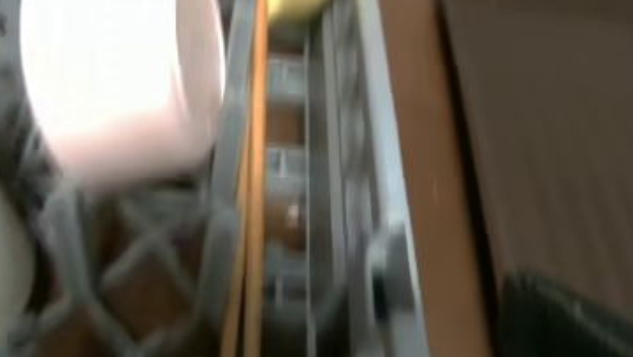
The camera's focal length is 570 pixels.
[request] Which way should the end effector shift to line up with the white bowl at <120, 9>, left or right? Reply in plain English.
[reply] Relative to the gripper, the white bowl at <120, 9> is on the left.
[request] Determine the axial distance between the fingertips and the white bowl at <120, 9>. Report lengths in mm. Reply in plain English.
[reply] The white bowl at <120, 9> lies ahead of the gripper tips, along the gripper axis, by 117 mm.
